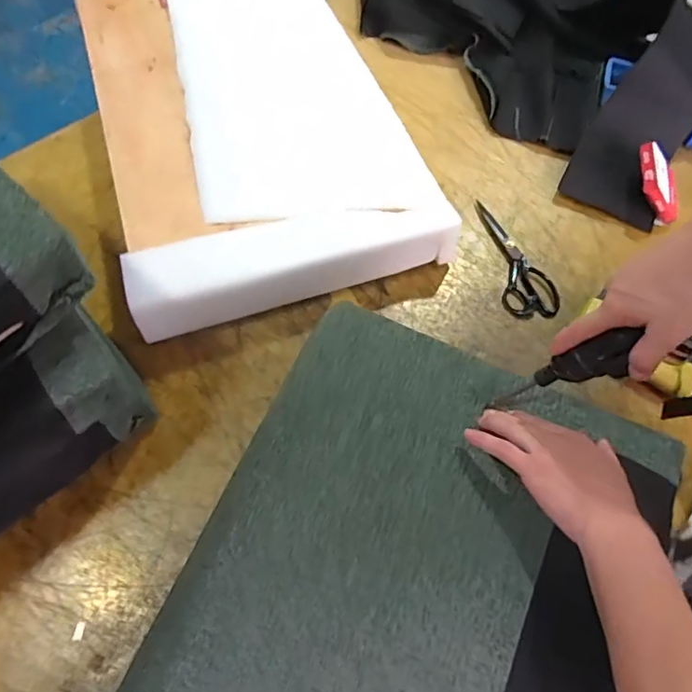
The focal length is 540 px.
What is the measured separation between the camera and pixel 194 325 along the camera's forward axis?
28.55 inches

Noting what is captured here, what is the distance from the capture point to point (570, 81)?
991mm

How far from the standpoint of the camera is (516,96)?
96.5 centimetres

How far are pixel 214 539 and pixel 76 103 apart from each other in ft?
6.706

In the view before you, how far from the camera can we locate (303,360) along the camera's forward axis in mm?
611

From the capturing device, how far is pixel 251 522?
53.5cm

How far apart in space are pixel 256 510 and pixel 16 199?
0.351 meters

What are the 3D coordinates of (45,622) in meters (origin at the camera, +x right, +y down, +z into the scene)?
(-0.316, 0.287, 0.599)

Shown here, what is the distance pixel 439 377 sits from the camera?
628 millimetres

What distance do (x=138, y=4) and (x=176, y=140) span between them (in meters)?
0.365

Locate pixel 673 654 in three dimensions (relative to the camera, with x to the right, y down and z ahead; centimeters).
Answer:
(22.1, 20.6, 38.7)

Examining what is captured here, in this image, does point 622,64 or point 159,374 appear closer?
point 159,374

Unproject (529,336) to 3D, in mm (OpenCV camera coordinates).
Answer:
(260, -16, 770)

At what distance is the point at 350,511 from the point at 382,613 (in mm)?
91

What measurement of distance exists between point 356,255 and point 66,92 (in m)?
1.870

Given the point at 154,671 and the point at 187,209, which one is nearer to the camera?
the point at 154,671

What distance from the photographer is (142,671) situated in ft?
1.616

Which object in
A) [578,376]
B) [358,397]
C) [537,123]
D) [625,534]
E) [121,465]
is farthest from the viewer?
[537,123]

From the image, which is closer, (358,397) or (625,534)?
(625,534)

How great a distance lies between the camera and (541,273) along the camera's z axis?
811 mm

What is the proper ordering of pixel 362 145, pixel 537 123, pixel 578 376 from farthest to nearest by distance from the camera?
pixel 537 123, pixel 362 145, pixel 578 376

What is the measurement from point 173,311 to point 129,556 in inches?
11.19

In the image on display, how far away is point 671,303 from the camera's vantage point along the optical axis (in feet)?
1.381
